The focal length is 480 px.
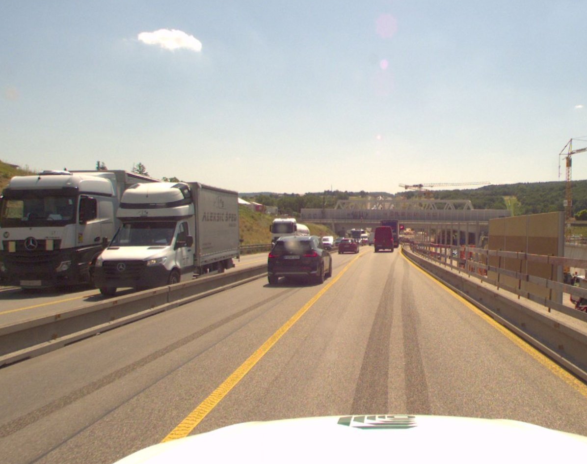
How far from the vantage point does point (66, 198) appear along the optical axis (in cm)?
1596

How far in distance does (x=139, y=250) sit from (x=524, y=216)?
22.0 meters

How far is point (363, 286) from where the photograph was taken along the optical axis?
14664 millimetres

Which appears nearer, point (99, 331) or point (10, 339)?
point (10, 339)

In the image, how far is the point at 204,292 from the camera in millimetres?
13336

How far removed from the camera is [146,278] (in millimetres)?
13936

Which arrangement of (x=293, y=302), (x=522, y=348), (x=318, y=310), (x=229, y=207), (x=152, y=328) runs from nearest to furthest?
(x=522, y=348), (x=152, y=328), (x=318, y=310), (x=293, y=302), (x=229, y=207)

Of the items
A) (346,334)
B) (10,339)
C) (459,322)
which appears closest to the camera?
(10,339)

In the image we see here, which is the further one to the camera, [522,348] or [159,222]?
[159,222]

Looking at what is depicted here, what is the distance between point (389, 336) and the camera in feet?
23.6

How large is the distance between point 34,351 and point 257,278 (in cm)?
1174

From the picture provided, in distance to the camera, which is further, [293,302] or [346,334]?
[293,302]

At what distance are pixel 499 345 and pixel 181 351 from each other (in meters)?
4.40

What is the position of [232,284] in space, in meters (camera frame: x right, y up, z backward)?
(-1.79, -1.65, -15.69)

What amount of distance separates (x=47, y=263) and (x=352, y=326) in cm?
1132

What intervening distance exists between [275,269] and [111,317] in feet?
21.7

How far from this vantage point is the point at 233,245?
19.2m

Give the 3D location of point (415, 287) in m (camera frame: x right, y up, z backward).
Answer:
(3.85, -1.69, -14.29)

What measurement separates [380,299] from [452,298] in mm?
1824

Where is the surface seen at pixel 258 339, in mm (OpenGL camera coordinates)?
(-470, -1633, -7524)

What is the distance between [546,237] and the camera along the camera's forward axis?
75.6ft

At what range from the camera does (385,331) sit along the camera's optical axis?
7.60 metres

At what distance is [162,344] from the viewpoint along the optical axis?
7542 mm
